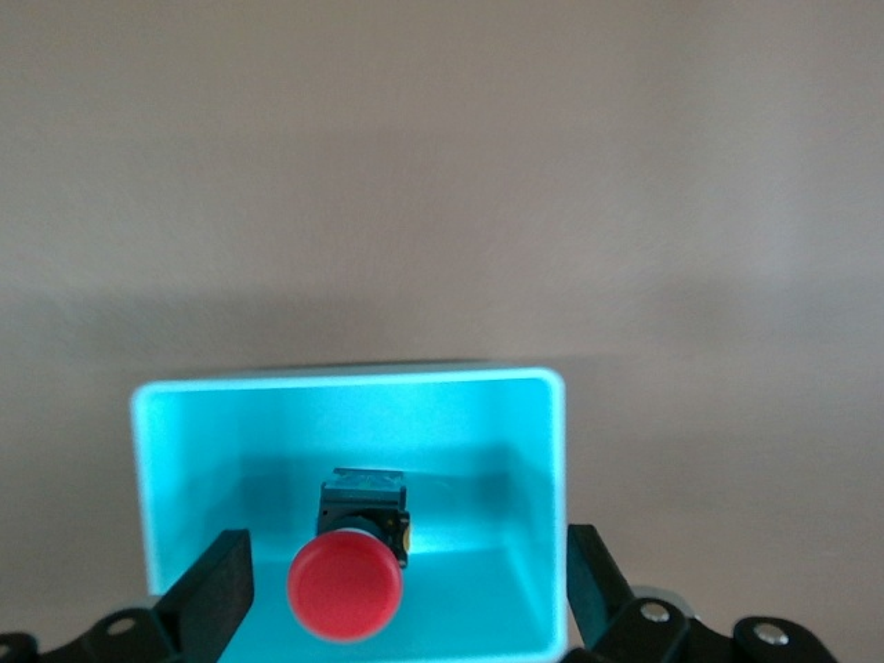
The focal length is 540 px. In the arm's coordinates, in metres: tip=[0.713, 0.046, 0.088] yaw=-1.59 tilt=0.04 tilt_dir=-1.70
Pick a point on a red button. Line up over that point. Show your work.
Red button: pixel (346, 576)
Spot straight below the gripper: (417, 449)
Offset right in the picture ≈ -0.023 m
Offset up in the picture ≈ -0.018 m
Picture right, in the arm's axes = (cos(yaw), sin(yaw)) = (cos(-1.59), sin(-1.59)) = (-0.019, -1.000)
Picture up, in the arm's axes = (-sin(yaw), cos(yaw)) = (1.000, -0.019)
Move = offset right × picture right + offset up × picture up = -0.023 × (-0.019, -1.000) + (-0.018) × (1.000, -0.019) = (-0.018, 0.023) m
New position = tip + move = (0.713, 0.046) + (-0.018, 0.023) = (0.695, 0.069) m
Distance to move = √((-0.018)² + 0.023²) = 0.029 m
Lined up before the move (within 0.02 m)? 0.029 ≥ 0.02, so no
